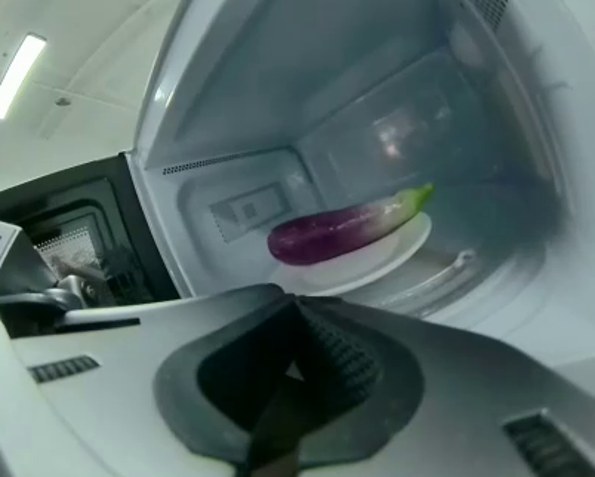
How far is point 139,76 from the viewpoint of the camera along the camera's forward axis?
225.4 centimetres

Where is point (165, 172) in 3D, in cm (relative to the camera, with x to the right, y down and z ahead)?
(-14.3, -6.5, 21.3)

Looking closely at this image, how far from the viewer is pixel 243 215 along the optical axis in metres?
0.310

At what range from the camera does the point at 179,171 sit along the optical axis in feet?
0.737

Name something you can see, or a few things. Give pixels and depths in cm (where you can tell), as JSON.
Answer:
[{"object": "purple eggplant", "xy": [342, 227], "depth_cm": 18.7}, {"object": "white plate", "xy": [391, 259]}]

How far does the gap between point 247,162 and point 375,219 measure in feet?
0.668

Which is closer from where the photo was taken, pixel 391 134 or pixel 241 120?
pixel 241 120

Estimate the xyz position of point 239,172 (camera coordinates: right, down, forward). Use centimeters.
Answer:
(-8.2, -8.9, 29.4)

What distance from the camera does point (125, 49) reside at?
5.657ft

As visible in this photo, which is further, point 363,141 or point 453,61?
point 363,141

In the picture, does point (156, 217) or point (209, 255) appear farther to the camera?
point (209, 255)

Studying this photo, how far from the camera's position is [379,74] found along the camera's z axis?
220 mm

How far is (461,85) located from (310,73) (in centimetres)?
18.0

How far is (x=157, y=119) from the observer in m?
0.136

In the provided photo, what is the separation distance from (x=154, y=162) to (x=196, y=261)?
111 mm

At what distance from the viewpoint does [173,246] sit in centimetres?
21.4

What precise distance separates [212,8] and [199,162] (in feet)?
0.631

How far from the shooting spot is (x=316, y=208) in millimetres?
385
